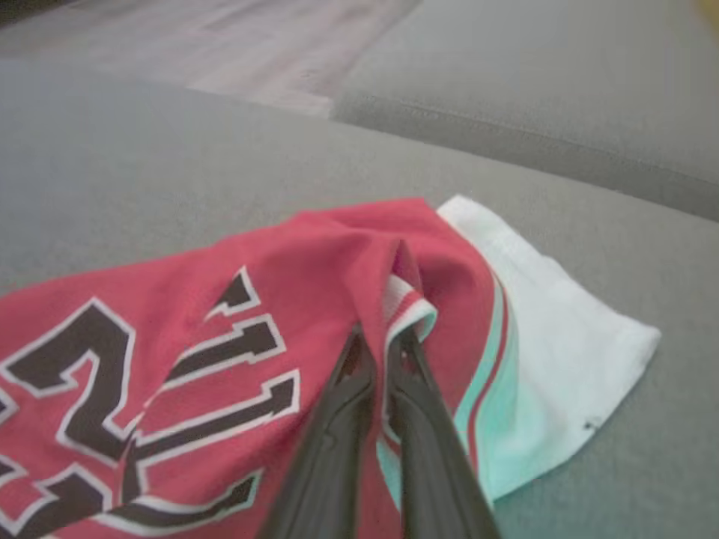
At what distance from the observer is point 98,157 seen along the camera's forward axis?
0.26 m

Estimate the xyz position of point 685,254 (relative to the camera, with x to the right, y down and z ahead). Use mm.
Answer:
(197, -10, 210)

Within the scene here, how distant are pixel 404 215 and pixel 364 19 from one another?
5.986 feet

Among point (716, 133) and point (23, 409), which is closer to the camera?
point (23, 409)

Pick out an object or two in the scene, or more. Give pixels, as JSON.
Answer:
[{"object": "garment", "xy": [195, 315]}]

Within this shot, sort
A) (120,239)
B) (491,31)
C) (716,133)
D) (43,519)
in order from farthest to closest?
(491,31)
(716,133)
(120,239)
(43,519)

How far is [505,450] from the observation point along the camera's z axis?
4.97 inches

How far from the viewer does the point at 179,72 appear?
1.25 m

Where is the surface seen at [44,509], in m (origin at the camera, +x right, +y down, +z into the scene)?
(-0.096, 0.073, 0.106)

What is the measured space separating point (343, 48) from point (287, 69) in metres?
0.27

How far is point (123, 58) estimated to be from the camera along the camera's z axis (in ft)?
4.38

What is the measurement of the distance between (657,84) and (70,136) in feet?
1.89

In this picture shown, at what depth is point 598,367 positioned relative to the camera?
15.2cm

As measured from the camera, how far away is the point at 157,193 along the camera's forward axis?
0.750 ft

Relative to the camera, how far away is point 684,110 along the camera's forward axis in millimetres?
384

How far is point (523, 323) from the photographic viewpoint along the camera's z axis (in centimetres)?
16.8

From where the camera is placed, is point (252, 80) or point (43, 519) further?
point (252, 80)

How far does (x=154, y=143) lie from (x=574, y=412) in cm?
30.1
